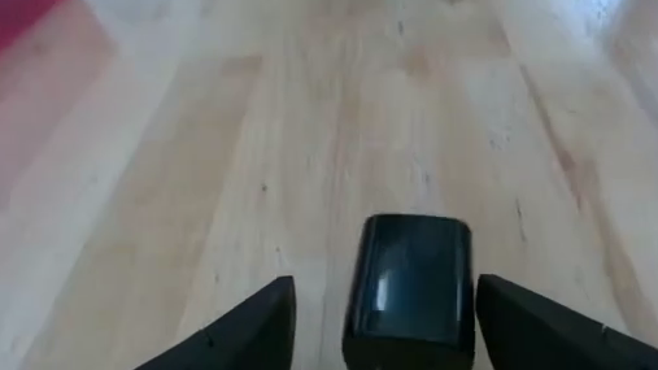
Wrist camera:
How big is the sideways gap from the hand to the black charging adapter, and which way (millimeters)?
Answer: 5 mm right
Tell me the distance from the viewpoint to the black charging adapter. Give it in millimeters.
Answer: 100 mm
